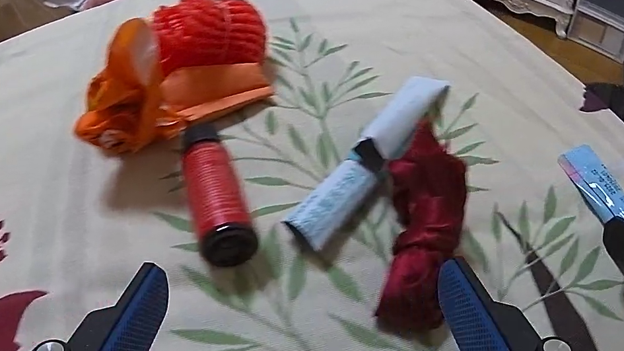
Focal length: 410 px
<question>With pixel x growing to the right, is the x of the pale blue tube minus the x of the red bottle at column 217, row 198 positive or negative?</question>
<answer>positive</answer>
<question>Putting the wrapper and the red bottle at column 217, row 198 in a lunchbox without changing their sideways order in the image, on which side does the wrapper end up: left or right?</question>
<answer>right</answer>
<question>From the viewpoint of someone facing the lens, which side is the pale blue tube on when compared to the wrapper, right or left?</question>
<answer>right</answer>
